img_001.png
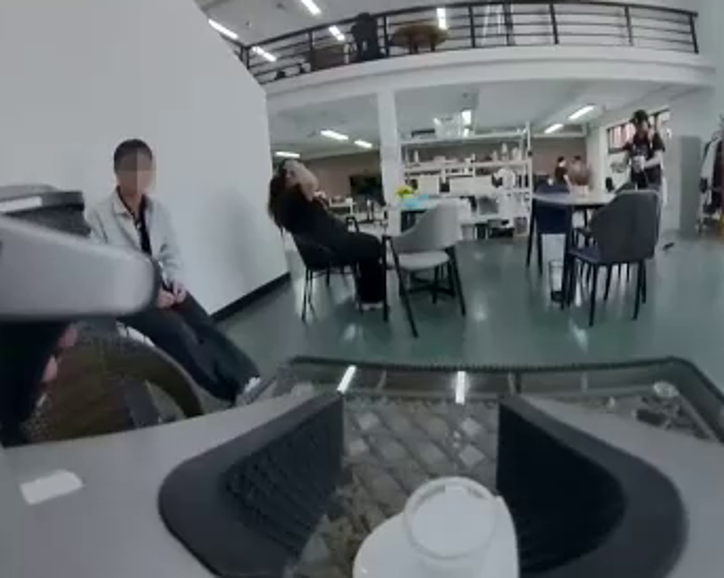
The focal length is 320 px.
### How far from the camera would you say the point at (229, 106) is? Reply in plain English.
Roughly 2.44 m.

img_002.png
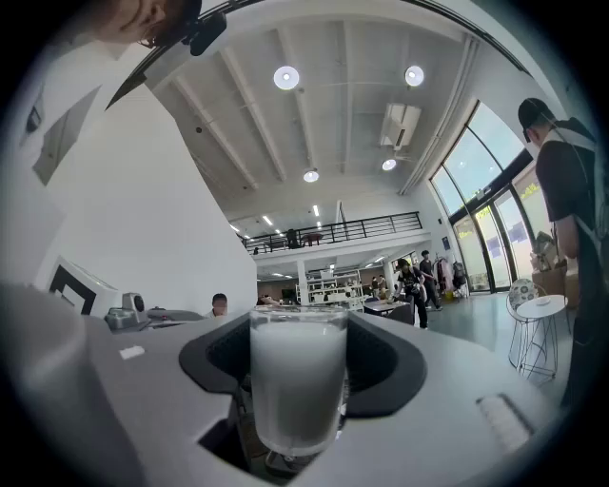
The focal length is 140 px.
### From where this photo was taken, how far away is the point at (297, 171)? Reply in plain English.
It's about 5.50 m away.

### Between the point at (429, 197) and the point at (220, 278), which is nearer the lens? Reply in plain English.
The point at (220, 278) sits closer.

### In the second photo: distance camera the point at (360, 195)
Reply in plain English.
About 5.55 m.

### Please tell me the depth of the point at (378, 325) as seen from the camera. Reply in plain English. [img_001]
Maybe 2.15 m.

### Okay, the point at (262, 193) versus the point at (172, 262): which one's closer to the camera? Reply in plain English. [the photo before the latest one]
That's the point at (172, 262).

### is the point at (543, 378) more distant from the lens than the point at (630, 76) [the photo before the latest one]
No.

